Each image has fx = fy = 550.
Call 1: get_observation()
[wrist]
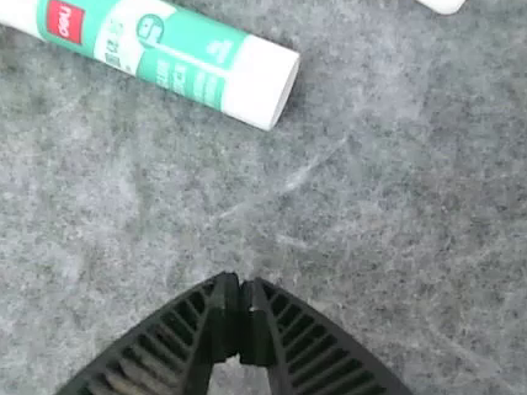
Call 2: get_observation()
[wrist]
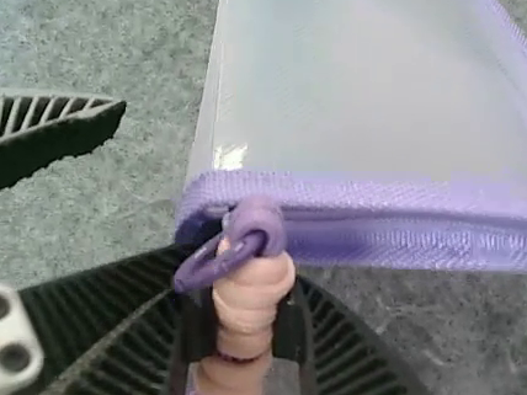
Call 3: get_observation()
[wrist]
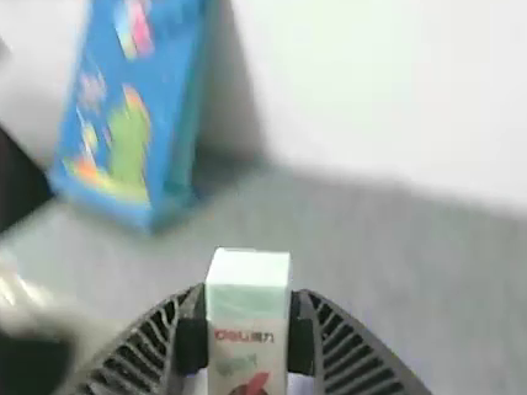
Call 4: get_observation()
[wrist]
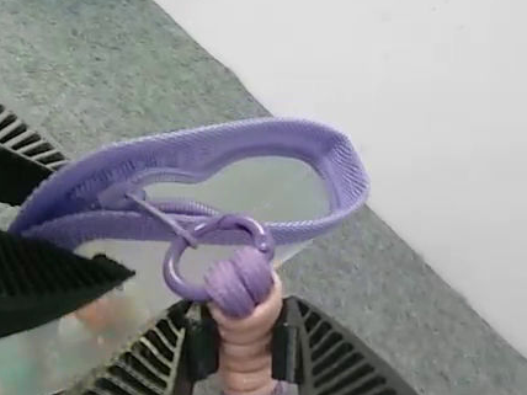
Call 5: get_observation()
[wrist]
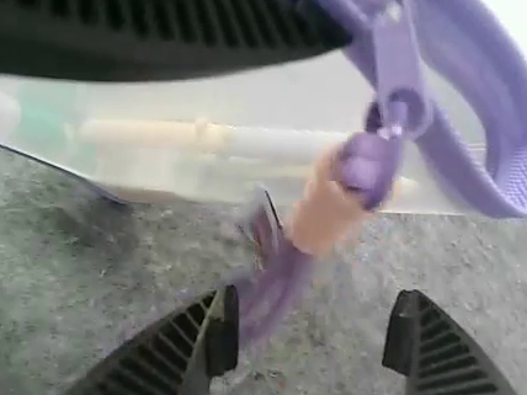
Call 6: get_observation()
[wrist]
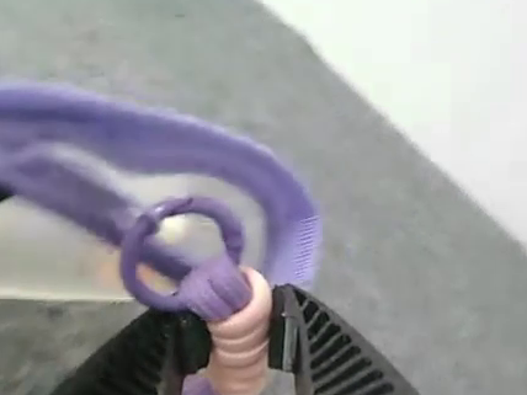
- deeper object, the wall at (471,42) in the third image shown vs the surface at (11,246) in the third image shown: The surface at (11,246) in the third image shown.
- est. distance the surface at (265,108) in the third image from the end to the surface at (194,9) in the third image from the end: 12.9cm.
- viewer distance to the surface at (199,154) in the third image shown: 72.3cm.
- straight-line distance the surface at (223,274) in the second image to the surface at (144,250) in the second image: 17.4cm.
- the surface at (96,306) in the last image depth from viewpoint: 28.6cm.
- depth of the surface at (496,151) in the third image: 46.8cm.
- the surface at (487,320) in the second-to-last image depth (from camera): 32.5cm.
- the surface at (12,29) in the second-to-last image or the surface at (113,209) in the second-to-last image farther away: The surface at (113,209) in the second-to-last image.
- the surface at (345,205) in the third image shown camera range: 55.1cm.
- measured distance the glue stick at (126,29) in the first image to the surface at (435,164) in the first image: 8.2cm.
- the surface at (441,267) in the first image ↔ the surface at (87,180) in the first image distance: 9.3cm.
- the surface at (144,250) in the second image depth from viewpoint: 28.3cm.
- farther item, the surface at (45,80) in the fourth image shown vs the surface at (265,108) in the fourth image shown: The surface at (265,108) in the fourth image shown.
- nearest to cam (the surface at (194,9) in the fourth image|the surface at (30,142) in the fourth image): The surface at (30,142) in the fourth image.
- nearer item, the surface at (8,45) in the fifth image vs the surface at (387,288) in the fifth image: The surface at (8,45) in the fifth image.
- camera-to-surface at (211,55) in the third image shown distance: 62.6cm.
